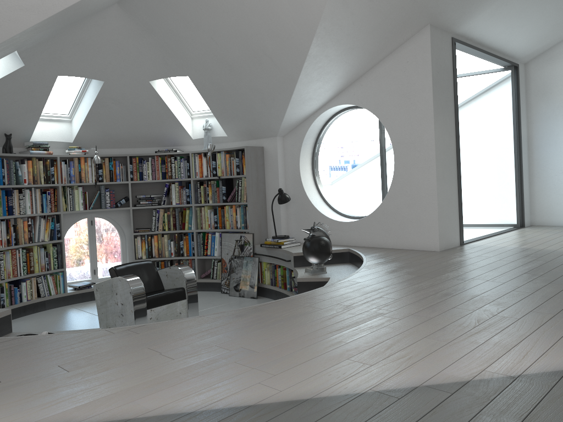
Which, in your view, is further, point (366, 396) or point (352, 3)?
point (352, 3)

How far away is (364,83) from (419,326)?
3799 mm

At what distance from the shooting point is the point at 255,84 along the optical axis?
5760 millimetres

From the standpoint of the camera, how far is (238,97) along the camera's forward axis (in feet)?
20.2

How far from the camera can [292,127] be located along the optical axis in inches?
260

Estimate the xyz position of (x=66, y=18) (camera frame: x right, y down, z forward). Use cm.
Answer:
(-180, -149, 407)

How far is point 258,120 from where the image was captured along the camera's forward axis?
651 cm

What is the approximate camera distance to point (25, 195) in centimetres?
632

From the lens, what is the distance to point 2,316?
3.47 m

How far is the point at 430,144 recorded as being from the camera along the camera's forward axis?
17.3 ft

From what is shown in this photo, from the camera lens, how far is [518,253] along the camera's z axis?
4918mm

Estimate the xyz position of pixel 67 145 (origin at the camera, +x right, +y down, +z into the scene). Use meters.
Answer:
(-3.05, -0.73, 6.94)

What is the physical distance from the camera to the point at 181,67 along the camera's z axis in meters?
5.98

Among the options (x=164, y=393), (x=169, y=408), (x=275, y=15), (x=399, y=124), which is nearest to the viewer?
(x=169, y=408)

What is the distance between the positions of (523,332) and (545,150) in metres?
5.67

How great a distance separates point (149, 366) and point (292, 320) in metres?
0.94

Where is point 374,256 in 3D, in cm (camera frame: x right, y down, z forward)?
(99, 64, 517)

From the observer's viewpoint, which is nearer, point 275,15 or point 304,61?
point 275,15

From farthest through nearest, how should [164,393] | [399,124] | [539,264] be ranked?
1. [399,124]
2. [539,264]
3. [164,393]

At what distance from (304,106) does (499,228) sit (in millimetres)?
3497

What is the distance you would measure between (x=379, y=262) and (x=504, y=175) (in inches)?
995

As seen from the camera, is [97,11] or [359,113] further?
[359,113]

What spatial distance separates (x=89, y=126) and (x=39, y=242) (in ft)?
5.58
